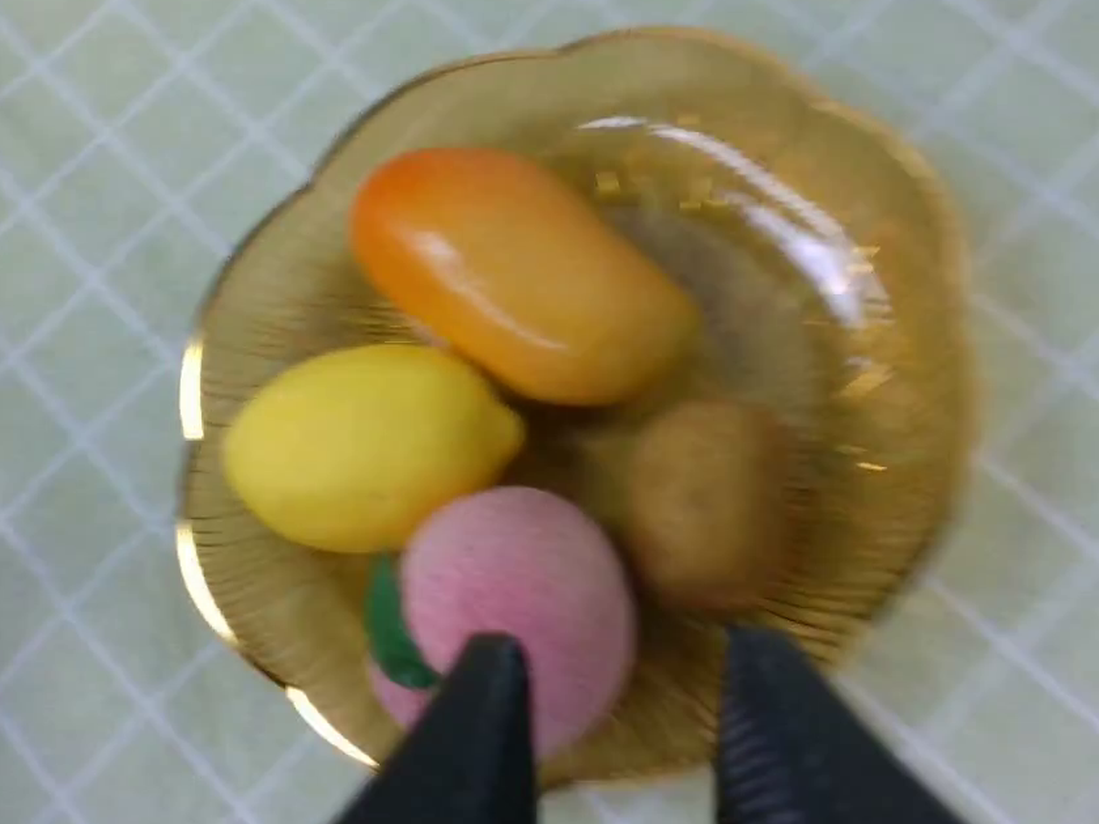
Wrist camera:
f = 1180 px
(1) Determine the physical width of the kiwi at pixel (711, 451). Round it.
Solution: 0.04 m
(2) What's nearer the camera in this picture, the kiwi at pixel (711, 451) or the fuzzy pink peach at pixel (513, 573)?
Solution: the fuzzy pink peach
